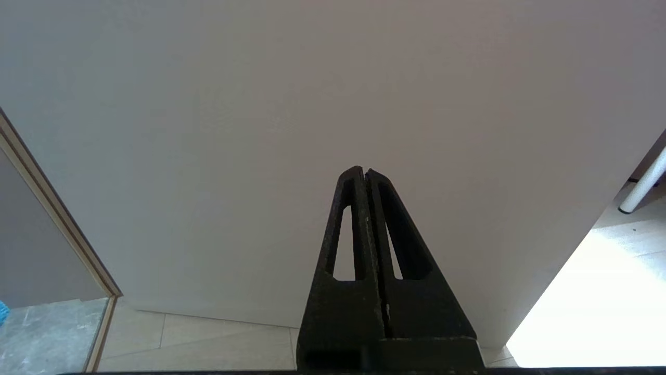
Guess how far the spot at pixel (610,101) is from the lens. 0.413 m
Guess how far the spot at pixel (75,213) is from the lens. 0.656 m
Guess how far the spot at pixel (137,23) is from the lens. 0.408 m
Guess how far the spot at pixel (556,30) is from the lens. 0.371 m
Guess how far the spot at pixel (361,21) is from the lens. 0.385 m
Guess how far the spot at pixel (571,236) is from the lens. 0.562 m
